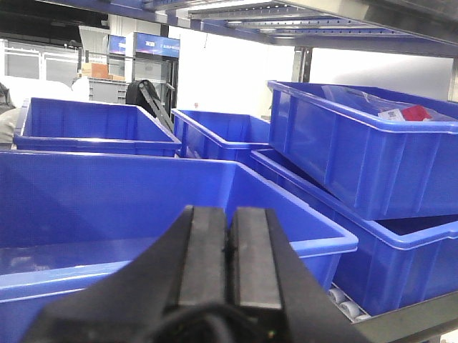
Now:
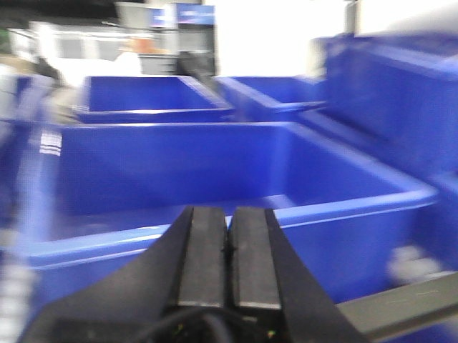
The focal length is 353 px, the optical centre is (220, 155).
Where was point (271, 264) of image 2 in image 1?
on the gripper
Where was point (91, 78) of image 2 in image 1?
[33, 100]
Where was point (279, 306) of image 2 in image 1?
on the gripper
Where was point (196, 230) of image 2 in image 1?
on the gripper
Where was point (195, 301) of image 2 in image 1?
on the gripper
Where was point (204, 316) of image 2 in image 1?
on the gripper
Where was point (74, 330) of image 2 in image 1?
on the gripper
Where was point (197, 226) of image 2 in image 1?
on the gripper
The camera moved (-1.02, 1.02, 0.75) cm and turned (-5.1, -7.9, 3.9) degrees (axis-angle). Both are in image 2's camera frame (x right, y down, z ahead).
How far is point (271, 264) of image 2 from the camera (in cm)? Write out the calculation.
In image 1: it moves with the camera, so can't triangulate
Estimated depth ≈ 9.0 cm
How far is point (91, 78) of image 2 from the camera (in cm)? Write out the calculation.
In image 1: (33, 100)
Lens distortion: small
With the camera's turn undone = (33, 100) rotated by (5.1, 7.9, -3.9) degrees = (85, 82)
Parallax in x = 85 - 91 = -6 px, too small to triangulate
Estimated depth ≈ 112.2 cm
